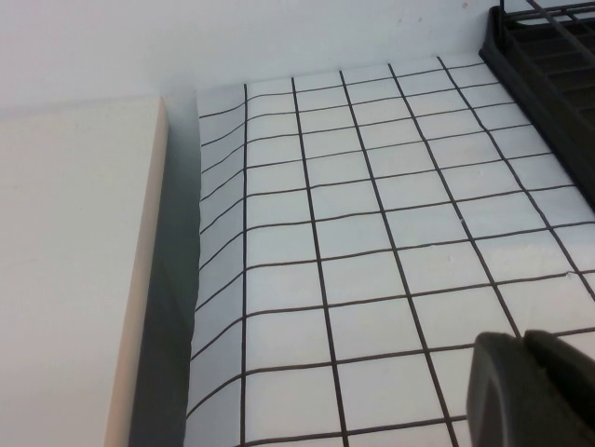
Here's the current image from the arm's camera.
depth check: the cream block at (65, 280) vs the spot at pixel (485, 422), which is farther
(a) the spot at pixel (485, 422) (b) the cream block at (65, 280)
b
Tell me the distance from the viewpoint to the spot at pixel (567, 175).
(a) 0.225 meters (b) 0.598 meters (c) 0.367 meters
c
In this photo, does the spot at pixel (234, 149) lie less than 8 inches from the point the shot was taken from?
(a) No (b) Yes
a
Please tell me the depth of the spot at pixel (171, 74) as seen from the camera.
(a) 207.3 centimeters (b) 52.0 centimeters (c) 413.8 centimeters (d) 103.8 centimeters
b
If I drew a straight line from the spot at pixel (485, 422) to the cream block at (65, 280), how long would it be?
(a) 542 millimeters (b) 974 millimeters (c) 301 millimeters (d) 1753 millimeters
c
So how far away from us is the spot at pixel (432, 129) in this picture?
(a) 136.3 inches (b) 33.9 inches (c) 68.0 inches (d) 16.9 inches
d
